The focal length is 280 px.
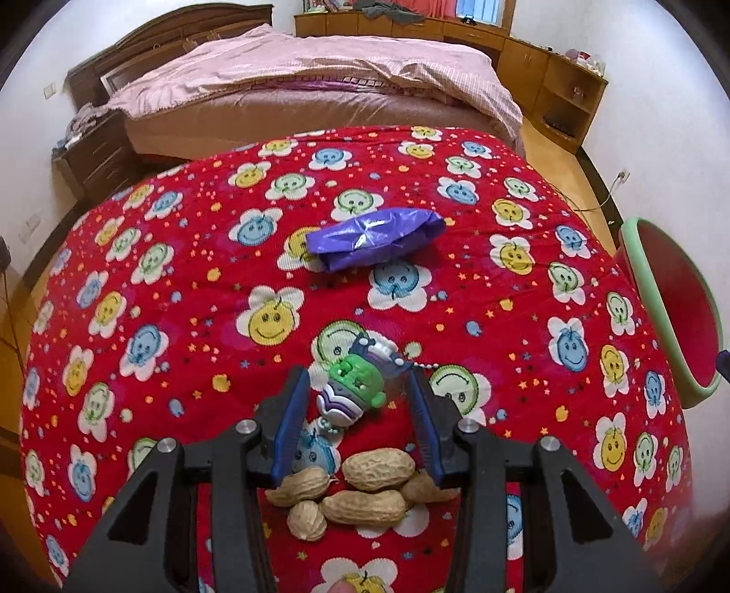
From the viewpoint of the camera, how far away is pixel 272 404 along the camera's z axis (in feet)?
0.288

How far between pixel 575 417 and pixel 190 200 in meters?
0.321

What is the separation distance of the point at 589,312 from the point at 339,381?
17.4 cm

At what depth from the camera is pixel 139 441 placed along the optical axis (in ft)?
0.325

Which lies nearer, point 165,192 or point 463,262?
point 463,262

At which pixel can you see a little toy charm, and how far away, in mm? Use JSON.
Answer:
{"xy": [354, 388], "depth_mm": 109}

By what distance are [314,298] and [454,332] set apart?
7.6 centimetres

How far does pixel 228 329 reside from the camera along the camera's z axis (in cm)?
13.8

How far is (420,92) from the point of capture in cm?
60.9

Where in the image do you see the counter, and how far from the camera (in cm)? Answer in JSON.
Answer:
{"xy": [183, 283], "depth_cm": 15.5}

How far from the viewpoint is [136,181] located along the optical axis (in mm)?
1142

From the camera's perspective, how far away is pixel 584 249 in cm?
17.8

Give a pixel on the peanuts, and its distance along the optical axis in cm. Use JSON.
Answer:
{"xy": [361, 491], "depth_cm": 9.5}

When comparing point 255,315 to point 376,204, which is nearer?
point 255,315

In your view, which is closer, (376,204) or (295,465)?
(295,465)

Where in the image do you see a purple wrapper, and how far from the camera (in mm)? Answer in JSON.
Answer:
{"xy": [374, 240], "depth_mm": 150}

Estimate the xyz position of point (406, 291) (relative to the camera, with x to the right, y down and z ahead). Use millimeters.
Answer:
(24, -6, 154)

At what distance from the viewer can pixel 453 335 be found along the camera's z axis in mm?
139

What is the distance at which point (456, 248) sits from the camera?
6.80 inches

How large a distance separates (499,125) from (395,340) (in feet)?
2.422

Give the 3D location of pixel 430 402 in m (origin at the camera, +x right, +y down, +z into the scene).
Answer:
(0.023, 0.035, 0.090)
